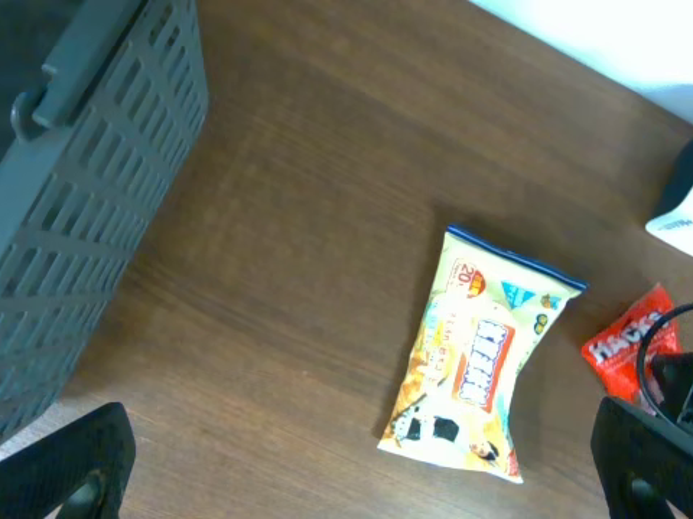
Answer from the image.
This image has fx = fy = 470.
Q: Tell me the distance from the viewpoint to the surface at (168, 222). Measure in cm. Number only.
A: 45.3
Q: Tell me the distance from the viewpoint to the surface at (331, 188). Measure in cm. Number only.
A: 46.9
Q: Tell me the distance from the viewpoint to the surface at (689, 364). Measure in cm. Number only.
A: 36.4
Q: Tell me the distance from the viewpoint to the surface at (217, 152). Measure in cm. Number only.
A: 46.3
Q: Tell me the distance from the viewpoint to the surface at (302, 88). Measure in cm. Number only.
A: 47.7
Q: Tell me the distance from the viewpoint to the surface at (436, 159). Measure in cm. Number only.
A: 48.1
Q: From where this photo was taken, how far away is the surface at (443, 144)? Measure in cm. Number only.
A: 48.3
